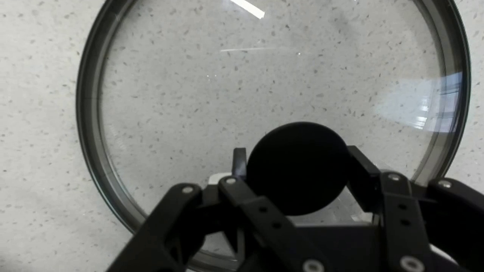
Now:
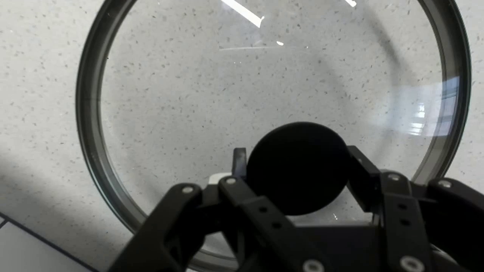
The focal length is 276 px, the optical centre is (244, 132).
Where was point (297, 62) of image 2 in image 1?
[288, 73]
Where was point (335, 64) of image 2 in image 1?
[336, 74]
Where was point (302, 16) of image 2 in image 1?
[292, 14]
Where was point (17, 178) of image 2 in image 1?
out of view
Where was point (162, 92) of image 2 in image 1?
[118, 117]
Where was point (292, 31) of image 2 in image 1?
[280, 34]
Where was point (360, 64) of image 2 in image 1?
[365, 72]
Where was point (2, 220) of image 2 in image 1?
out of view
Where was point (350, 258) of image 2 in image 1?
on the gripper
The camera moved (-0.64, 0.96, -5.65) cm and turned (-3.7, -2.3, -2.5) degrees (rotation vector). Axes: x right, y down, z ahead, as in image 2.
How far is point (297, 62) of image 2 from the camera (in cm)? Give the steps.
Same point in image 1: (288, 73)
Lens distortion: small
Corrected for the turn = (288, 73) rotated by (3.7, 2.3, 2.5) degrees = (303, 56)
Parallax in x = 303 - 297 = 6 px, too small to triangulate
Depth ~ 25.2 cm
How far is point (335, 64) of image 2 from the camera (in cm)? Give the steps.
Same point in image 1: (336, 74)
Lens distortion: small
Corrected for the turn = (336, 74) rotated by (3.7, 2.3, 2.5) degrees = (353, 59)
Parallax in x = 353 - 335 = 18 px
Pixels from centre = 353 - 244 = 109 px
Depth = (focal length * move right - pixels from centre * move ahead) / parallax = (276 * (-0.64) - 109 * (-5.65)) / 18 = (-176.64 - (-615.85)) / 18 = 439.21 / 18 = 24.4 cm
